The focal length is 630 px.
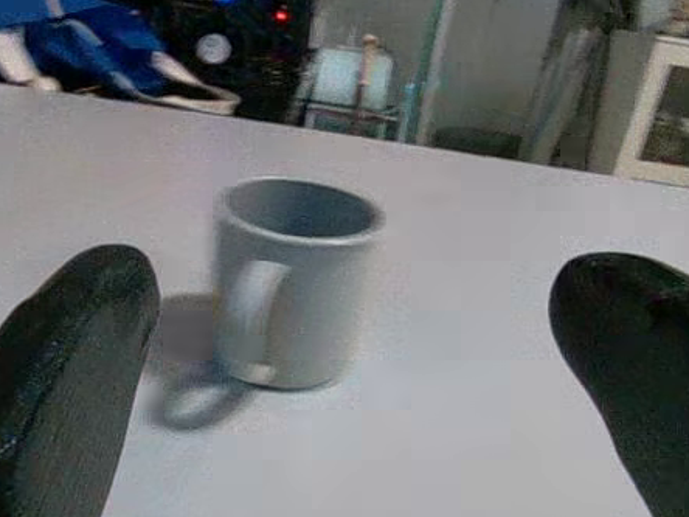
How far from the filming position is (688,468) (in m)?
0.08

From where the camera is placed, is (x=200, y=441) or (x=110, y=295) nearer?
(x=110, y=295)

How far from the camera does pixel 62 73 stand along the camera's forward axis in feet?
2.87

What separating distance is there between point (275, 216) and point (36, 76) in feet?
2.18

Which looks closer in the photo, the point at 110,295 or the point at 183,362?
the point at 110,295

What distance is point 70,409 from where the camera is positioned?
6.8cm

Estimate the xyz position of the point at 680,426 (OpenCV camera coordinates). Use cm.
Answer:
(3.9, 2.0, 7.7)

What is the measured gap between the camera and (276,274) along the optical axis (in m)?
0.26

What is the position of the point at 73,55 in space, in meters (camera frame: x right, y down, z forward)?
(-0.386, -0.289, 0.867)

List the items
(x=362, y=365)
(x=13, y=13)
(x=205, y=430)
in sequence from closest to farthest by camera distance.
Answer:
(x=205, y=430) < (x=362, y=365) < (x=13, y=13)

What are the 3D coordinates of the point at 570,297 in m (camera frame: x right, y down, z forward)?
(0.035, 0.006, 0.100)

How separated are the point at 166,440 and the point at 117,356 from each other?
192 millimetres

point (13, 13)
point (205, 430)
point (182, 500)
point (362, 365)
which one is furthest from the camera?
point (13, 13)

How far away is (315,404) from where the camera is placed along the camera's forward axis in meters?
0.30

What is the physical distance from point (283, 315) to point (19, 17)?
2.556 feet

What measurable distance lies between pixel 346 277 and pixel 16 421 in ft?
0.73

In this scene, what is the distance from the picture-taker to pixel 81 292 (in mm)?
75

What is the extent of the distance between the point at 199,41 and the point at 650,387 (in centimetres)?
104.9

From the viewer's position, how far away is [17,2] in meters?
0.83

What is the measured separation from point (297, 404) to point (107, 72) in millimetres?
738

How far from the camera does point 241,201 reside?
315mm

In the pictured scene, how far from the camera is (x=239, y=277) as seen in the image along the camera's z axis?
26.2 cm
